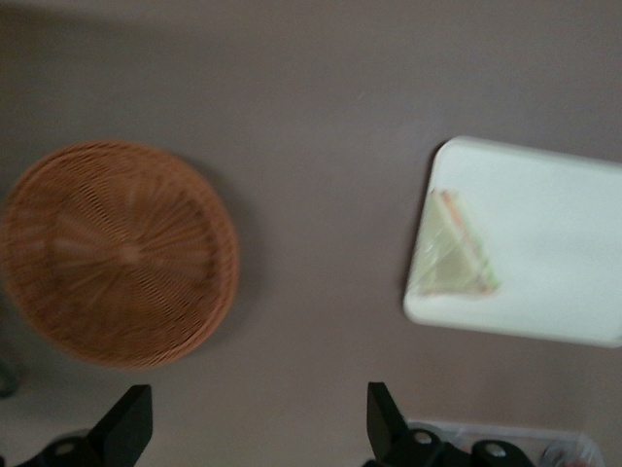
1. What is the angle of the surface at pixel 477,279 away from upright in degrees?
90°.
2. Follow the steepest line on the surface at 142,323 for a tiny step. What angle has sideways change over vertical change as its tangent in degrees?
65°.
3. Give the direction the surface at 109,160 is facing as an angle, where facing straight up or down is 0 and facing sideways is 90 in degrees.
29°.
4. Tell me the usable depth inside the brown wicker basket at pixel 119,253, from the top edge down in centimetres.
4.3 cm.
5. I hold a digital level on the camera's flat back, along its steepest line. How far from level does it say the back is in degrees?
10°.
